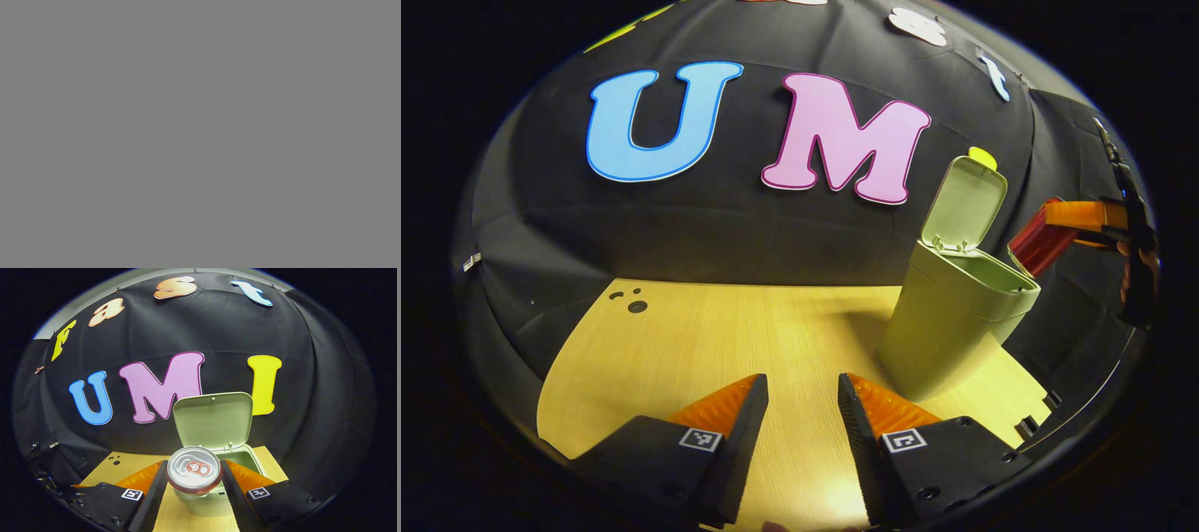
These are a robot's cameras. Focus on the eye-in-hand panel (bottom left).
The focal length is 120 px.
To fit around the raised lid at (213, 419), the fingers should spread 19.3cm.
For the red pop can at (194, 467) versus the raised lid at (213, 419), the deeper object is the raised lid.
